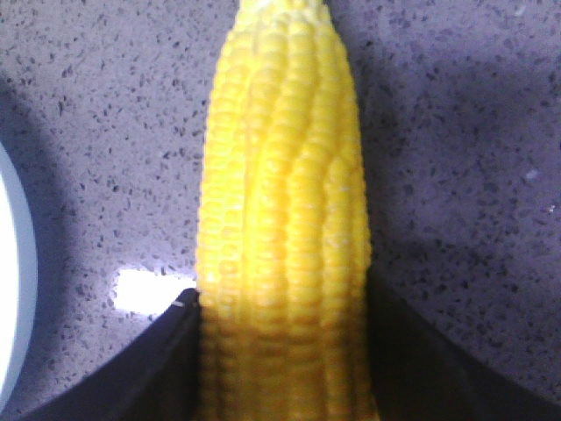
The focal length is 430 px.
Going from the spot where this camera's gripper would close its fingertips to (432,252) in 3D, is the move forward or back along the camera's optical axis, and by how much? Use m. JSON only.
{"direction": "forward", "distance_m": 0.020}

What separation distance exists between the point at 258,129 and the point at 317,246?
0.103 ft

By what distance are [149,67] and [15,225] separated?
0.232ft

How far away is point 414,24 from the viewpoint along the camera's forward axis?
0.466 ft

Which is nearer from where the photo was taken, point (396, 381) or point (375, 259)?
point (396, 381)

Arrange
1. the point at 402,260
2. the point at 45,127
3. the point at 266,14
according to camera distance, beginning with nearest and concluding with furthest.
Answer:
the point at 266,14 < the point at 402,260 < the point at 45,127

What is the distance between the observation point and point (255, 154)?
0.339 ft

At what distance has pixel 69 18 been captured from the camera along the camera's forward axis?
0.531ft

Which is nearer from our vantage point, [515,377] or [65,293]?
[515,377]

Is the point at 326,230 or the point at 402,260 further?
the point at 402,260

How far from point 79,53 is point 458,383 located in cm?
16.0

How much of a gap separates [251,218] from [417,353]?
4.4 cm

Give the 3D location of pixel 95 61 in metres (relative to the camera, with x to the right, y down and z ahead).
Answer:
(-0.067, -0.051, 0.159)

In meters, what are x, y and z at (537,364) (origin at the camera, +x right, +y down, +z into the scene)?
(0.078, 0.049, 0.131)

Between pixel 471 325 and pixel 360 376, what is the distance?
5.5cm

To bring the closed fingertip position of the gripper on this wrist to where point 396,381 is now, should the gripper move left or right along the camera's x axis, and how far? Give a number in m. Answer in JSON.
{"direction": "right", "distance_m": 0.022}

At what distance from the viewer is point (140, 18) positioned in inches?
6.19

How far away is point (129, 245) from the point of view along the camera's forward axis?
0.153 meters

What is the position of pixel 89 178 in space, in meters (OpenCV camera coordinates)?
(-0.068, -0.008, 0.157)

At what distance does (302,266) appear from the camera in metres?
0.098

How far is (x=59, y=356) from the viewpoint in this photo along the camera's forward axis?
155 millimetres

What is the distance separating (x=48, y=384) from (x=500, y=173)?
16.9 cm

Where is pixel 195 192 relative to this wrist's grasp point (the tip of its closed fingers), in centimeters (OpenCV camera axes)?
(-3.1, -3.5, 3.4)

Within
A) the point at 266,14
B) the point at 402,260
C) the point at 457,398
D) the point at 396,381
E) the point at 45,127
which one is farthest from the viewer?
the point at 45,127

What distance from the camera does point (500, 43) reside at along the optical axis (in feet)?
0.451

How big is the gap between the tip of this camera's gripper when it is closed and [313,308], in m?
0.021

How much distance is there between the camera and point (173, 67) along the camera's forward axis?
154mm
